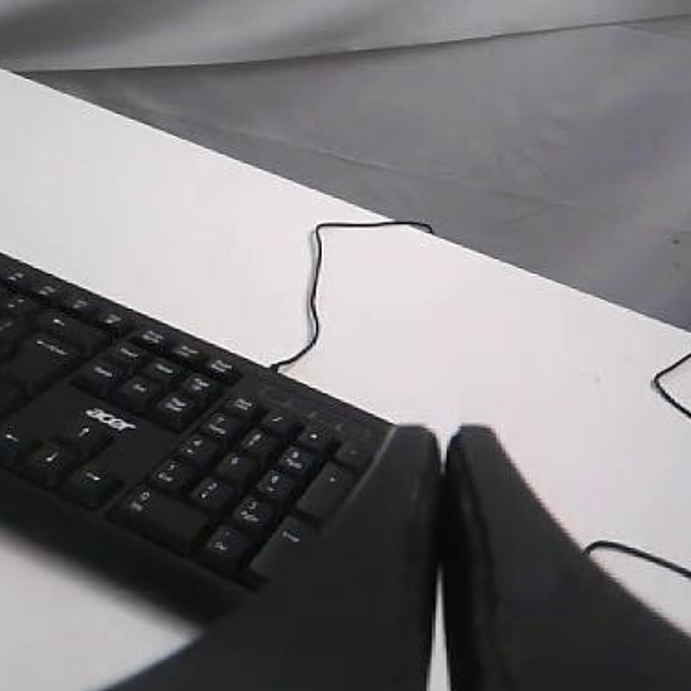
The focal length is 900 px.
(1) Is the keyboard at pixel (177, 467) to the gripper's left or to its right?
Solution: left
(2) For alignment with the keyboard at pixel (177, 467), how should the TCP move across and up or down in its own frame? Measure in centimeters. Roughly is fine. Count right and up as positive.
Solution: -10, -13
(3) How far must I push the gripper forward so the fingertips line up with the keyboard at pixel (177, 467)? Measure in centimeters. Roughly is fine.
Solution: 23
